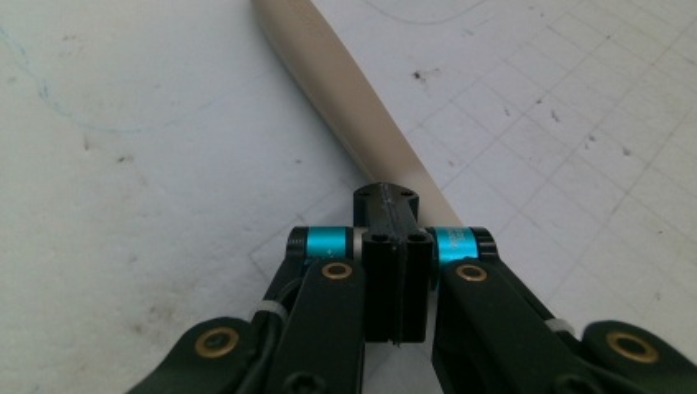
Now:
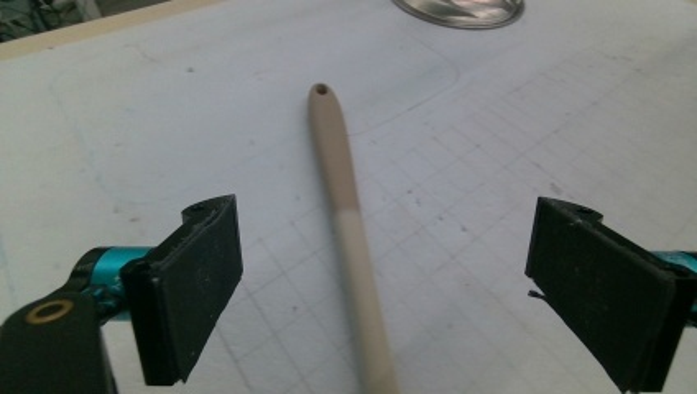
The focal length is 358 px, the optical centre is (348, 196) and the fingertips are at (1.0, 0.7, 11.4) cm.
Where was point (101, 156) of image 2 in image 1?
[41, 56]
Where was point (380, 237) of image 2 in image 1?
[520, 168]
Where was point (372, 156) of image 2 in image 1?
[473, 52]
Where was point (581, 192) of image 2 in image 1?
out of view
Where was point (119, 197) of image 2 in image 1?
[87, 123]
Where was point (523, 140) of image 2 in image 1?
[664, 29]
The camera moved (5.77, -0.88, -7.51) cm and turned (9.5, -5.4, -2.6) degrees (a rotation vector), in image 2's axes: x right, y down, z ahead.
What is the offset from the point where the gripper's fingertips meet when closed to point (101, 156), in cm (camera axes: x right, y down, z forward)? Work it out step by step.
Match in image 1: (41, 56)
Lens distortion: small
Without the rotation = (41, 56) rotated by (-9.5, 5.4, 2.6) degrees = (113, 117)
Disparity in y = 117 − 156 = -39 px
Pixels from centre = 117 − 196 = -79 px
Depth = (focal length × move down − pixels from centre × move ahead) ÷ disparity = (358 × (-0.88) − (-79) × (-7.51)) ÷ (-39) = (-315.04 − 593.29) ÷ (-39) = -908.33 ÷ (-39) = 23.3 cm
Right of the camera ≈ -16.3 cm
Down from the camera ≈ -2.6 cm
Offset = (right, down, depth) − fingertips = (-16.3, -2.6, 23.3) − (1.0, 0.7, 11.4) = (-17.3, -3.3, 11.9) cm
Is that point where the fingertips would close? no
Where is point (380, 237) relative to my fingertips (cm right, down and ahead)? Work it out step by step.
Match in image 1: (520, 168)
Lens distortion: small
Without the rotation = (520, 168) rotated by (-9.5, 5.4, 2.6) degrees = (564, 237)
Disparity in x = 564 − 380 = 184 px
Pixels from centre = 564 − 348 = 216 px
Depth = (focal length × move right − pixels from centre × move ahead) ÷ disparity = (358 × 5.77 − 216 × (-7.51)) ÷ 184 = (2065.66 − (-1622.16)) ÷ 184 = 3687.82 ÷ 184 = 20.0 cm
Right of the camera = (x − centre x) × depth ÷ focal length = (380 − 348) × 20.0 ÷ 358 = 1.8 cm
Down from the camera = (y − centre y) × depth ÷ focal length = (237 − 196) × 20.0 ÷ 358 = 2.3 cm
Offset = (right, down, depth) − fingertips = (1.8, 2.3, 20.0) − (1.0, 0.7, 11.4) = (0.8, 1.6, 8.6) cm
Is that point where the fingertips would close? no
